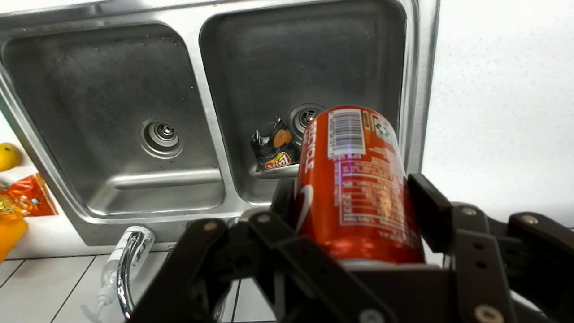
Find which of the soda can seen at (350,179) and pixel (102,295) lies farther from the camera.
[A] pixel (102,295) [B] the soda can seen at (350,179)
[A]
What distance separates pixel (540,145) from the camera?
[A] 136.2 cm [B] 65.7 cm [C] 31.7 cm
[B]
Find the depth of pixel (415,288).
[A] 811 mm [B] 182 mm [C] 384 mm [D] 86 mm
[D]
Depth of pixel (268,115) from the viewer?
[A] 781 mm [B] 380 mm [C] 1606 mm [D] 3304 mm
[A]
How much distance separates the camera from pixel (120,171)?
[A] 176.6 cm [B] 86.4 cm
[B]
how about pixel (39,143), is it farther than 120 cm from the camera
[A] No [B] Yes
[A]
